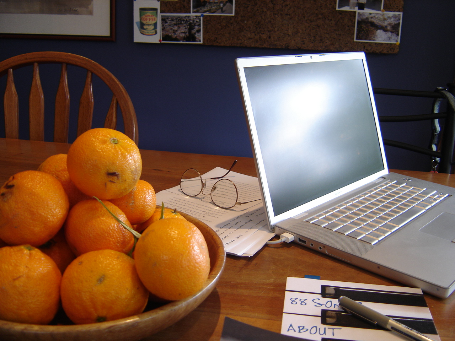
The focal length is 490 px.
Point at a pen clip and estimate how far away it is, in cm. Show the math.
Position in the image: (359, 316)
Edges: (340, 306), (377, 324)
Size in pixels = sqrt((377 - 340)^2 + (324 - 306)^2) = 41 px
Physical size ≈ 4.1 cm
Depth = focal length * physical size / size in pixels = 490 * 4.1 / 41 = 49.0 cm
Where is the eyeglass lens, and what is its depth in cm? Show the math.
Position in the image: (224, 193)
Edges: (220, 179), (228, 207)
Size in pixels = sqrt((228 - 220)^2 + (207 - 179)^2) = 29 px
Physical size ≈ 4.7 cm
Depth = focal length * physical size / size in pixels = 490 * 4.7 / 29 = 79.4 cm
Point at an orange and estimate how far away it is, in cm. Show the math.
Position in the image: (102, 287)
Edges: (60, 290), (142, 285)
Size in pixels = sqrt((142 - 60)^2 + (290 - 285)^2) = 82 px
Physical size ≈ 7.3 cm
Depth = focal length * physical size / size in pixels = 490 * 7.3 / 82 = 43.6 cm
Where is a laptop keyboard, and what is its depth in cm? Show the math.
Position in the image: (378, 210)
Edges: (307, 221), (447, 194)
Size in pixels = sqrt((447 - 307)^2 + (221 - 194)^2) = 143 px
Physical size ≈ 20.2 cm
Depth = focal length * physical size / size in pixels = 490 * 20.2 / 143 = 69.2 cm
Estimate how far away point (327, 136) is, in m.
0.75
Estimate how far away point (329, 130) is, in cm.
75.6
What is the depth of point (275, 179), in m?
0.66
